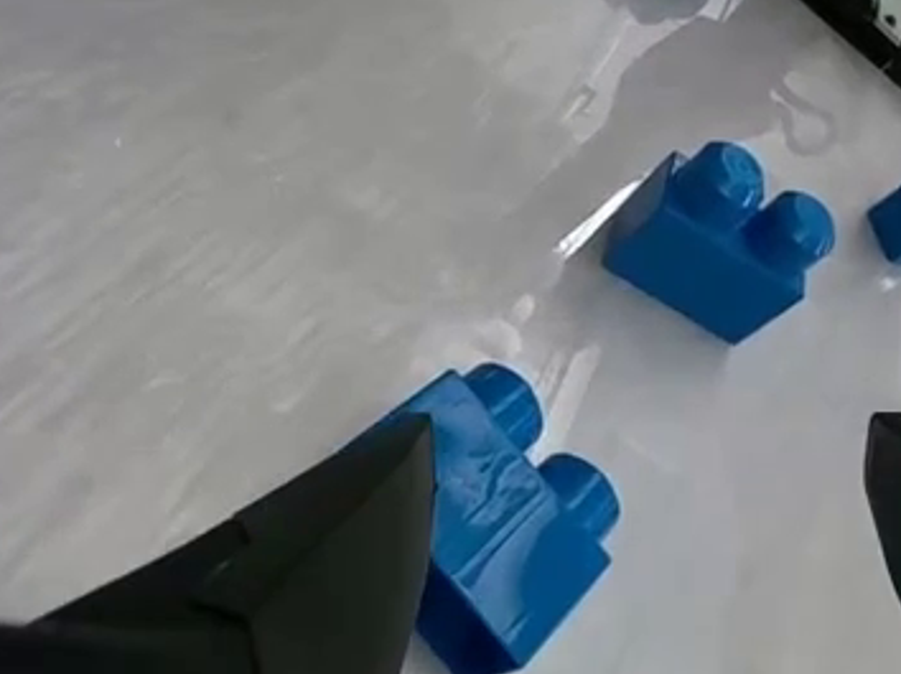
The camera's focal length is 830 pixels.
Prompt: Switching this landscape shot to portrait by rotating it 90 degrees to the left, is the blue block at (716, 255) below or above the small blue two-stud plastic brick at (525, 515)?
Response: above

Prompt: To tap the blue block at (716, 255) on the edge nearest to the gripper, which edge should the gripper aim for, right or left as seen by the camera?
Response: left

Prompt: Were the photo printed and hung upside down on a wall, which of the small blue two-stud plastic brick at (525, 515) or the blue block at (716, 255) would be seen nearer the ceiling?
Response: the small blue two-stud plastic brick

